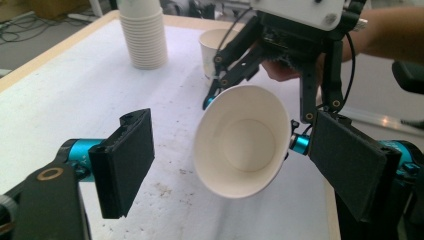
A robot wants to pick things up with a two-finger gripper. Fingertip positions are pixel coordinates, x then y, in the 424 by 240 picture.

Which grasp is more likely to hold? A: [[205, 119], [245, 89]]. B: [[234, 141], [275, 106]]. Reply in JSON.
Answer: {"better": "B", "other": "slips"}

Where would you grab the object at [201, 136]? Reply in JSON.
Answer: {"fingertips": [[182, 159], [293, 180]]}

